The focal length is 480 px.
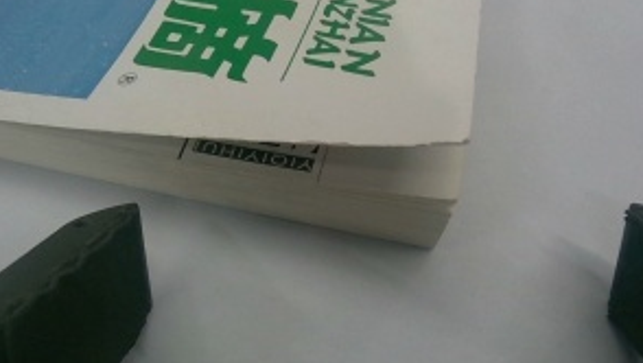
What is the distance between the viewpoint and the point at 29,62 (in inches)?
4.03

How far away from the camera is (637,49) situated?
0.408 ft

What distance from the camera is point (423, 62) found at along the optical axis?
8.8 centimetres

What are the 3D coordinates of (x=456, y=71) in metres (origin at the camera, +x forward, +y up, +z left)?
(0.086, 0.020, -0.024)

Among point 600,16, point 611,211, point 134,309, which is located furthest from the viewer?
point 600,16

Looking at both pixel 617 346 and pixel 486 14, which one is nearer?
pixel 617 346

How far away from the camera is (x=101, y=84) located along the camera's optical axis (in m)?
0.096

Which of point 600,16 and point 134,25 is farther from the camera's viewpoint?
point 600,16

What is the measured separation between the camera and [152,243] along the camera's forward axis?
10.3 cm

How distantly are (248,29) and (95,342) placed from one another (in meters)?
0.066

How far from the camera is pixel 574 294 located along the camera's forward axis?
0.095 metres

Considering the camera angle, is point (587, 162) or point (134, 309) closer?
point (134, 309)

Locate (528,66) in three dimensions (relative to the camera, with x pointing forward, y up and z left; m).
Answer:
(0.123, 0.030, -0.054)

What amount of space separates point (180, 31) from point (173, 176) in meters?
0.031

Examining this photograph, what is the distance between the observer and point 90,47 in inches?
4.06

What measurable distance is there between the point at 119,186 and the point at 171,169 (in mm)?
21

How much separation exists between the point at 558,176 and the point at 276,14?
73 millimetres

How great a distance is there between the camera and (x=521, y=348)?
3.54 inches

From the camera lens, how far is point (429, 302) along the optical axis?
0.310 ft

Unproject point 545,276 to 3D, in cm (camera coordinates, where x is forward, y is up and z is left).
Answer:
(9.6, -2.0, -4.6)

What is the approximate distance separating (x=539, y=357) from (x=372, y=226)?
0.133 feet

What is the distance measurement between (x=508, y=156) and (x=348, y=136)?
0.050 m

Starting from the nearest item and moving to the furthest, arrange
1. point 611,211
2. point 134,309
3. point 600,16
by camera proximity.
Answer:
point 134,309
point 611,211
point 600,16
